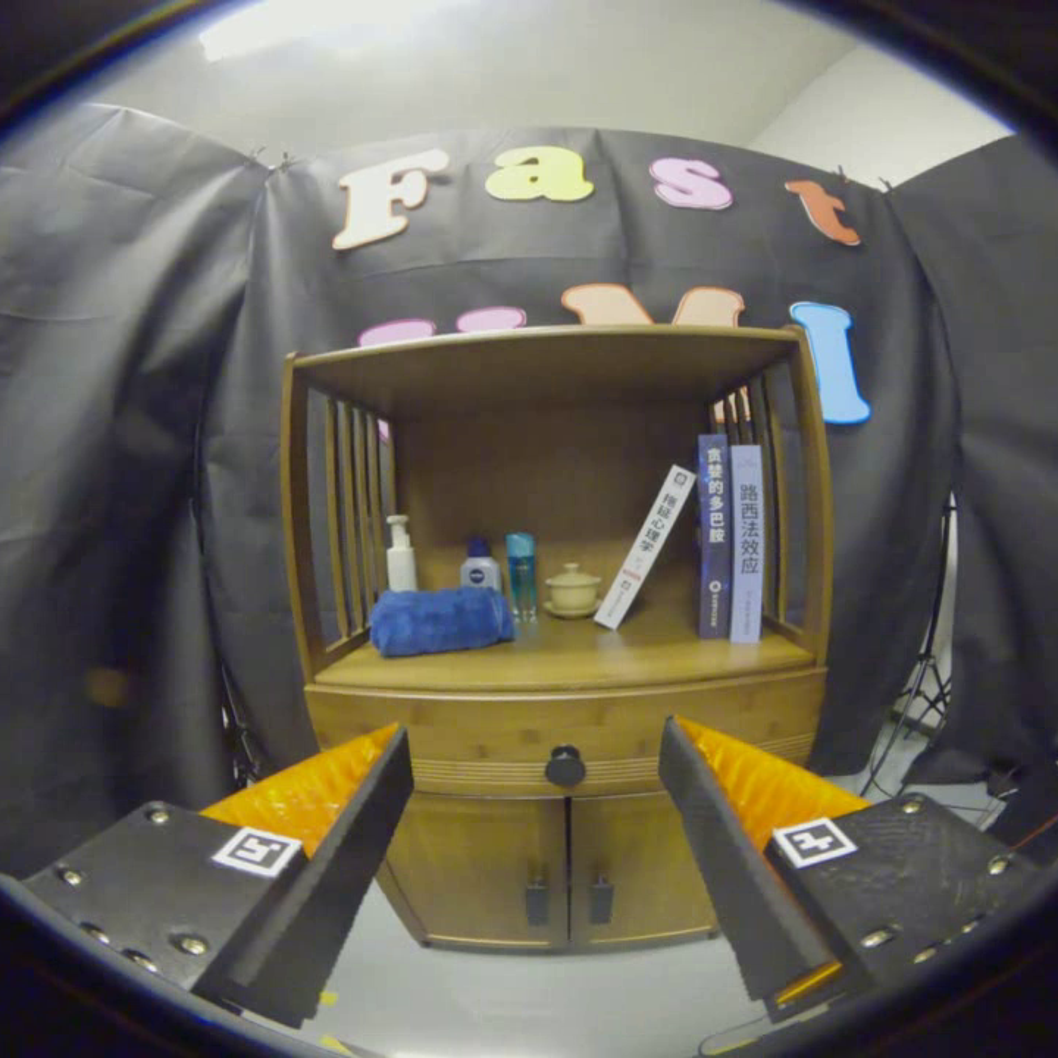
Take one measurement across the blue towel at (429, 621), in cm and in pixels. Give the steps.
Actual size ≈ 17.2 cm
Edge pixels: (371, 625), (512, 616)
Size in the image = √((512 − 371)² + (625 − 616)²) = 141 px
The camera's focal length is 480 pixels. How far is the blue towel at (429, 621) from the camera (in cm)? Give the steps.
Distance from the camera = focal length × actual size ÷ size in the image = 480 × 17.2 ÷ 141 = 58.6 cm
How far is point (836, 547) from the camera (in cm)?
83.0
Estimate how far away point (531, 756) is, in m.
0.436
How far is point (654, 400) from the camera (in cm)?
72.1
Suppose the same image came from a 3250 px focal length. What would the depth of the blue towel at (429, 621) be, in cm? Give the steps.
Distance from the camera = focal length × actual size ÷ size in the image = 3250 × 17.2 ÷ 141 = 396.5 cm
